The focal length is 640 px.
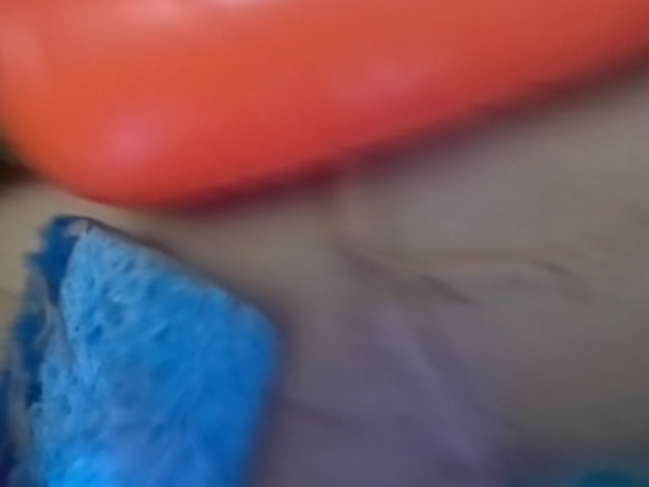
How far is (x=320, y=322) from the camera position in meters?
0.078

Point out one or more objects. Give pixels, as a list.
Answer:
- blue sponge [145,457]

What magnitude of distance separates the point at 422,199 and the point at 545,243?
0.016 m

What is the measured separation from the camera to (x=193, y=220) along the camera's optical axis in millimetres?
79

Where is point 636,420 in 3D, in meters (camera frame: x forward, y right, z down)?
(0.079, 0.039, 0.022)

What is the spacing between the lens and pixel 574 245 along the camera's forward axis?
7.9 centimetres

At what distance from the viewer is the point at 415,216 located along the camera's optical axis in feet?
0.258

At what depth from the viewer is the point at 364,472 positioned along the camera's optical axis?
78 millimetres

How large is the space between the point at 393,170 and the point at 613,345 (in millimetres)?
35

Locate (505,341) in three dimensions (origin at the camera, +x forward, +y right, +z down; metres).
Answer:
(0.078, 0.022, 0.012)

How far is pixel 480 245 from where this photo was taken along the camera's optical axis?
0.079 m

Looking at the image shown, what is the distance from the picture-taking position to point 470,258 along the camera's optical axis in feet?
0.258

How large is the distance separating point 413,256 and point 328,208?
0.012 meters

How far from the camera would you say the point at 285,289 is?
3.09 inches

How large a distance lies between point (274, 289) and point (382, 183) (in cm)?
1.8
